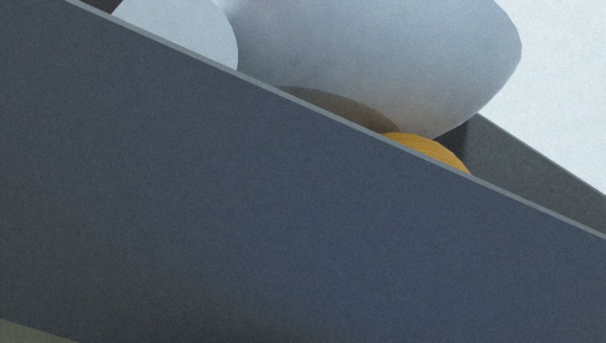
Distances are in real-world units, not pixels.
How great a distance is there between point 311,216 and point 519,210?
5.6 centimetres

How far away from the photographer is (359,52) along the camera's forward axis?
0.322 metres

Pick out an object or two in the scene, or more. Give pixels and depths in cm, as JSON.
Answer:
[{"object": "bowl", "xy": [380, 57], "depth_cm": 32.3}]

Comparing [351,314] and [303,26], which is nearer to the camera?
[351,314]

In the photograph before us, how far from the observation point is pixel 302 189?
0.228 meters

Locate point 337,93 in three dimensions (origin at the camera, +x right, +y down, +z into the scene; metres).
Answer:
(0.012, -0.028, 0.334)

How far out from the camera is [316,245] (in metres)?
0.234

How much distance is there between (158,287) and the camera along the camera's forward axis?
22.7 centimetres

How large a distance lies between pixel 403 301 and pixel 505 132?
0.246 m

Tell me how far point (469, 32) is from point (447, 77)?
18 mm

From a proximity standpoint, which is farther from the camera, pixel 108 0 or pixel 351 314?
pixel 108 0

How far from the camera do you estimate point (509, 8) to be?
303.5cm

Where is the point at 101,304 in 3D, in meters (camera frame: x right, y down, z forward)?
(-0.048, 0.032, 0.225)

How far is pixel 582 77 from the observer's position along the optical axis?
10.164 feet

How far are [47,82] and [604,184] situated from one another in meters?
3.175

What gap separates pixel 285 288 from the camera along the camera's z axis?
0.772 feet

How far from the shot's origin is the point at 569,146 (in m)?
3.151

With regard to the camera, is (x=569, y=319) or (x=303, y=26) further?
(x=303, y=26)
